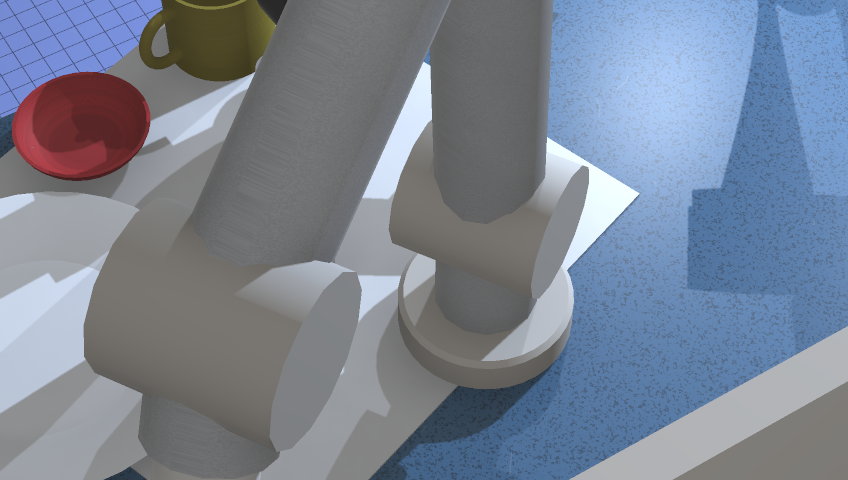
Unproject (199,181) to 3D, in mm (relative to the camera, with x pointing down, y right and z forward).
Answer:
(-46, -176, 1533)

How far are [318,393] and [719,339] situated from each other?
520 millimetres

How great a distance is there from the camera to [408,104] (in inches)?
62.23

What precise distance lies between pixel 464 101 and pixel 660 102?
1.398 ft

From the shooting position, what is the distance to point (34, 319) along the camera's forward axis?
1.45 m

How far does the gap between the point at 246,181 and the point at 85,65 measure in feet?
5.64

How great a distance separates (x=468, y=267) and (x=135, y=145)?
0.34 meters

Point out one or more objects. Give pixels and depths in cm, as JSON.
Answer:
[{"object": "mug", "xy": [209, 37], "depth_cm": 155.3}]

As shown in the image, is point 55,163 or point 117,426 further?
point 55,163

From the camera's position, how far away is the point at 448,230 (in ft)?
4.29

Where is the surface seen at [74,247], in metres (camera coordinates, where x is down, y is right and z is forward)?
(0.006, -0.265, 1.485)

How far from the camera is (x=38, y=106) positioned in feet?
5.11

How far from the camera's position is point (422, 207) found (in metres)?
1.31

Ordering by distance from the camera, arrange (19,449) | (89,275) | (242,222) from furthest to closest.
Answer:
(89,275) > (19,449) > (242,222)

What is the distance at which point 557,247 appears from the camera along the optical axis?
133.9cm

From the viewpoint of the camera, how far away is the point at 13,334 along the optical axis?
144.2cm

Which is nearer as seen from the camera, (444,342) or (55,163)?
(444,342)

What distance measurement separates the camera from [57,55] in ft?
8.65
